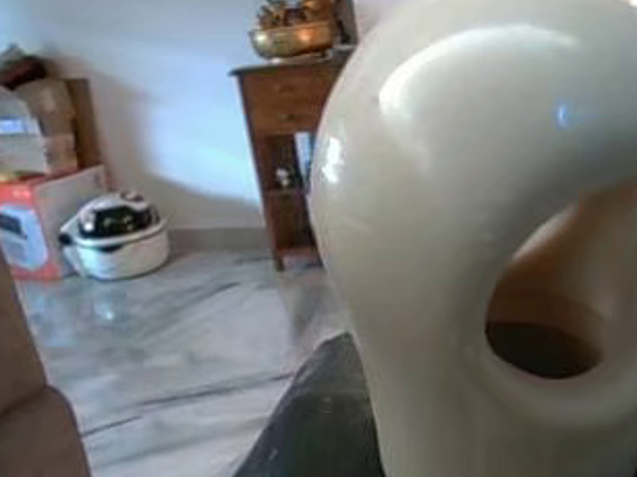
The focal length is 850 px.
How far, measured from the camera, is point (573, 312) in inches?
2.36

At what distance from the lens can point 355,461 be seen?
69 millimetres

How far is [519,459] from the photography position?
5.8cm

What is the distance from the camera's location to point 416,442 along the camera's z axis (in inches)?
2.41
